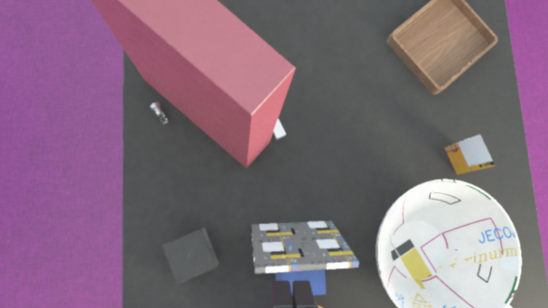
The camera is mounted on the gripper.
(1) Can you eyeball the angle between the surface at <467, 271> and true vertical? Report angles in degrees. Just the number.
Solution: 35
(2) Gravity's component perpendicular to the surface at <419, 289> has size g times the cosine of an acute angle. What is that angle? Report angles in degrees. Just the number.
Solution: 52
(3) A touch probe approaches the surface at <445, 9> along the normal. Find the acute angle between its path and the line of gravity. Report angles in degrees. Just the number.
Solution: 0
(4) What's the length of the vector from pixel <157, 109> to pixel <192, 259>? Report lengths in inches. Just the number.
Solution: 7.6
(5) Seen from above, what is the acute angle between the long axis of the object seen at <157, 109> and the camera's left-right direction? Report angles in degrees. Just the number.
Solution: 58
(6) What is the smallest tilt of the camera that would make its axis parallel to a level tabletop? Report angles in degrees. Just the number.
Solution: 79
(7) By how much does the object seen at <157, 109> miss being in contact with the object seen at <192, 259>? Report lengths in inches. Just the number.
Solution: 5.6
